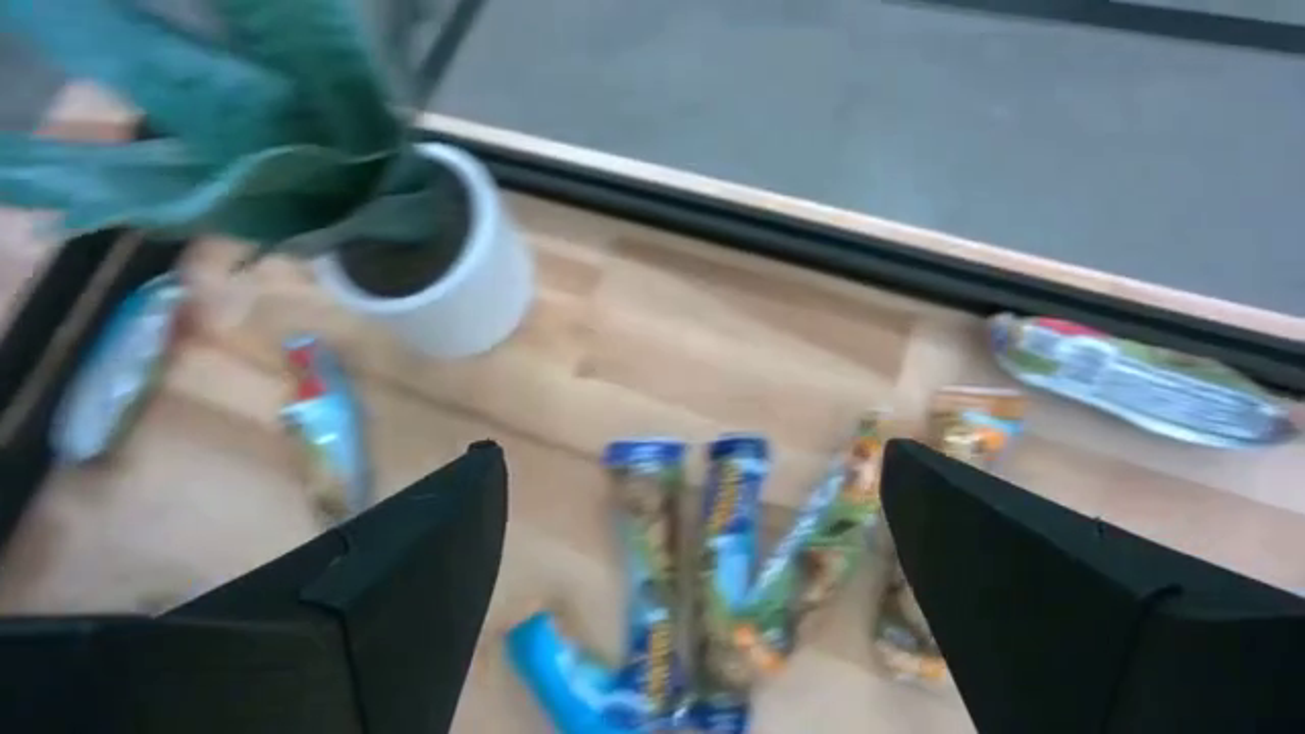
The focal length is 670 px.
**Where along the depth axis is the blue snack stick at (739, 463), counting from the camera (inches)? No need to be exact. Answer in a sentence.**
In this image, the depth of the blue snack stick at (739, 463) is roughly 12 inches.

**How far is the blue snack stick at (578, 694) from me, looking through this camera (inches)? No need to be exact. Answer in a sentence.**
Measured from the camera, the blue snack stick at (578, 694) is 12 inches away.

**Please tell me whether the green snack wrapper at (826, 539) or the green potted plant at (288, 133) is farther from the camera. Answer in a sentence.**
In terms of distance to the camera, between the green snack wrapper at (826, 539) and the green potted plant at (288, 133) the larger belongs to the green snack wrapper.

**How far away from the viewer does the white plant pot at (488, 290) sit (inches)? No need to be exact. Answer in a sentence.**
The camera's distance to the white plant pot at (488, 290) comes out to 14 inches.

